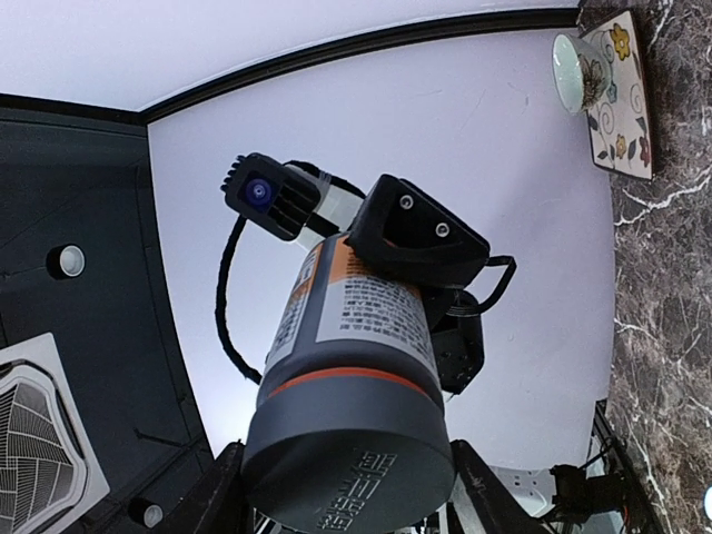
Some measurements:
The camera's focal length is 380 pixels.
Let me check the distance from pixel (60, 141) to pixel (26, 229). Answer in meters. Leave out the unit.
0.623
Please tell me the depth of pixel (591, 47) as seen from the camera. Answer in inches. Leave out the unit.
14.7
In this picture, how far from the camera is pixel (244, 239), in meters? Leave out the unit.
0.762
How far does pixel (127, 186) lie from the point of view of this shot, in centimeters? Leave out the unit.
250.8
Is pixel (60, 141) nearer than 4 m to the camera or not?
yes
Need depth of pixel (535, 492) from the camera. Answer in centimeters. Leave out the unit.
41.2
